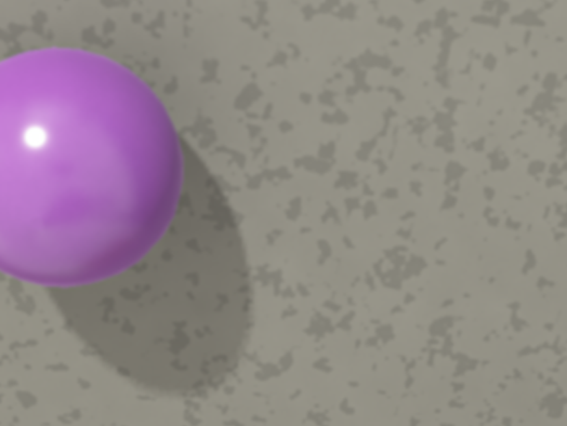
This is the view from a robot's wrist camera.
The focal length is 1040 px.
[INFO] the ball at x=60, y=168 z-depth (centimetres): 17.1
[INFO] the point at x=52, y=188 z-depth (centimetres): 17.1
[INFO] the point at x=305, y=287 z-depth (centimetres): 22.8
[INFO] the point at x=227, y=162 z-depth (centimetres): 21.4
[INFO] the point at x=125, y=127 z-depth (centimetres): 17.7
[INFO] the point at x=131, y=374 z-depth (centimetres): 23.9
